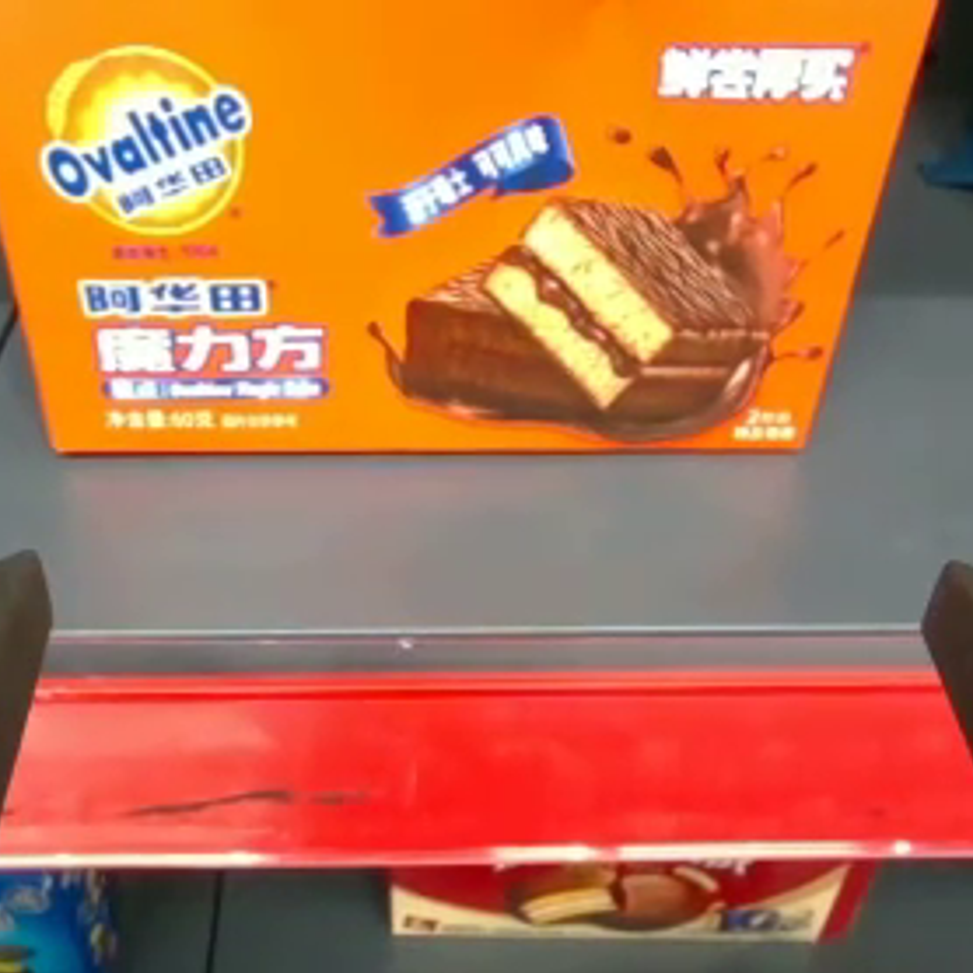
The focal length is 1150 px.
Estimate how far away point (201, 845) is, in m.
0.275
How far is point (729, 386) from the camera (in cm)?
30.4
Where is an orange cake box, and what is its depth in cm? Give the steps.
Location: (456, 225)
Endpoints: (1, 225), (869, 225)
Size in pixels = 869 - 1 = 868 px
Real size ≈ 20.9 cm
Depth = focal length * real size / size in pixels = 1150 * 20.9 / 868 = 27.7 cm
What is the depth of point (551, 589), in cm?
27.3
